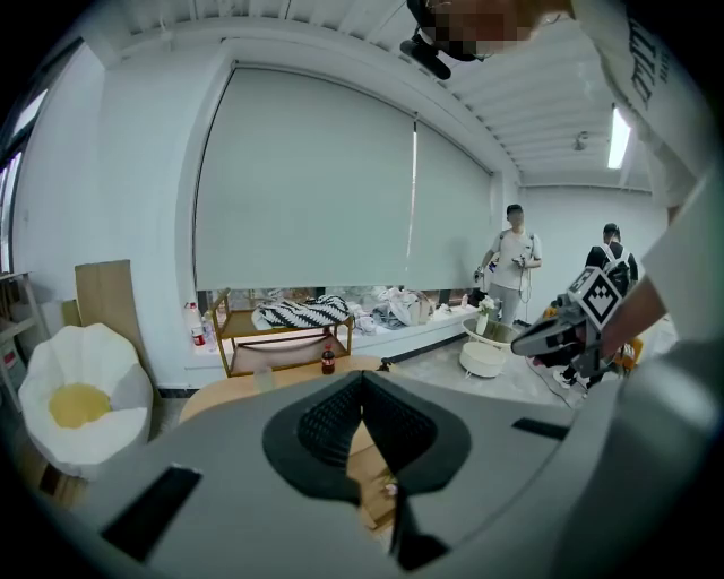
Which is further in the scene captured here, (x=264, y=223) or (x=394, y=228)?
(x=394, y=228)

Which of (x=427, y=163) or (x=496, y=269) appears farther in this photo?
(x=496, y=269)

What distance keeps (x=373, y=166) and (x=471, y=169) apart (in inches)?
65.11

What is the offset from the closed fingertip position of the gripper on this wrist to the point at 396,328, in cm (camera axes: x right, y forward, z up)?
(30.6, 139.7, -30.3)

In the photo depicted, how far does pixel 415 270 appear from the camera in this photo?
1.717m

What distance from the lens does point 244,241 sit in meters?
0.984

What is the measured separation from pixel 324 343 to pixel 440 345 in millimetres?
1526

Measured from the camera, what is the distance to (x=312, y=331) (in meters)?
1.244

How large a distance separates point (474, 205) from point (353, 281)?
6.742 ft

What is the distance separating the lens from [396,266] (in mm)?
1586

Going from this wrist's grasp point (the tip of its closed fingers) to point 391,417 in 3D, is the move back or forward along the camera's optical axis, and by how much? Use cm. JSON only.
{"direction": "back", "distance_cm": 3.0}

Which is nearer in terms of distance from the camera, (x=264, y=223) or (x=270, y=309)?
(x=270, y=309)

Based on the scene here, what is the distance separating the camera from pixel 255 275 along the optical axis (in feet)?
3.488

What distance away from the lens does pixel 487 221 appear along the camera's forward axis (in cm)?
221.3

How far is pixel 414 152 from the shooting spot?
1.389m

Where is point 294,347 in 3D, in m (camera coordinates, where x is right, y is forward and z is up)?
(-0.421, 1.005, -0.369)

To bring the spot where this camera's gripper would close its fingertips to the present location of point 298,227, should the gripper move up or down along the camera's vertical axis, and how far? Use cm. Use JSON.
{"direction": "up", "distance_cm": 48.4}

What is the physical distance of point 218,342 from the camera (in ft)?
2.041

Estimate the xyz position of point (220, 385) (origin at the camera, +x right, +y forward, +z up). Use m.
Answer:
(-0.636, 0.578, -0.432)

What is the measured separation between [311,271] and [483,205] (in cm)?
262.3

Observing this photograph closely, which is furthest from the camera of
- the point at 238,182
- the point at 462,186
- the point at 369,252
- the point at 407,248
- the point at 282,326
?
the point at 462,186

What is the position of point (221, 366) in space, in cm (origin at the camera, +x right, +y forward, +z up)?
(-92.2, 88.0, -51.2)

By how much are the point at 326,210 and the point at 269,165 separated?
51.3cm

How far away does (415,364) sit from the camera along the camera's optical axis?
63.41 inches

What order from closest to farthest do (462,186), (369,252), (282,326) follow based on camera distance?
(282,326) < (369,252) < (462,186)

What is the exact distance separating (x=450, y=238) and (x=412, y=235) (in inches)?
25.18

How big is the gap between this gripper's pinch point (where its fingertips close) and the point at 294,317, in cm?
71.9
